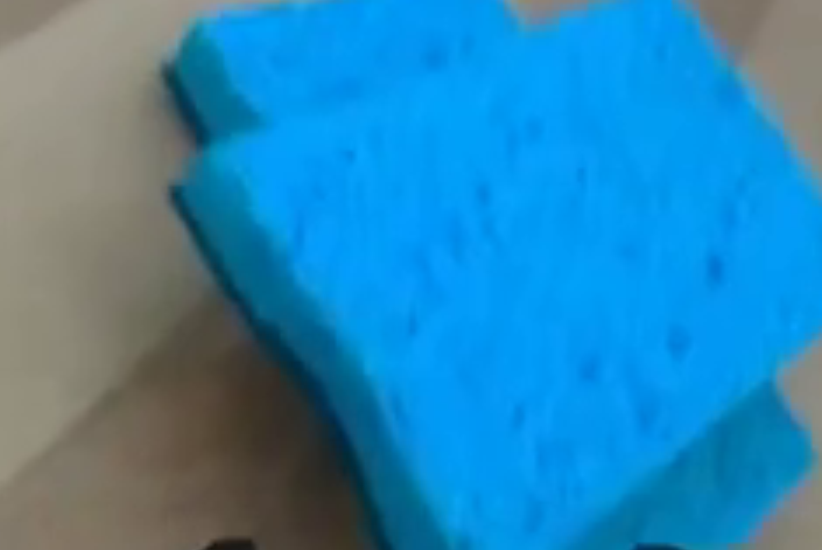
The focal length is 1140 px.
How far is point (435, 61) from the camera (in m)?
0.171
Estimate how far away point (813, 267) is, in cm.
16.9
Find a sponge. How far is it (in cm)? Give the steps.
Position in the image: (533, 246)
Edge pixels: (432, 74), (667, 477)
Size in pixels = sqrt((667 - 432)^2 + (477 - 74)^2) = 467 px
True size: about 6.1 cm
Distance from the camera = focal length * true size / size in pixels = 1140 * 6.1 / 467 = 14.9 cm
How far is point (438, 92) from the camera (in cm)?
15.0
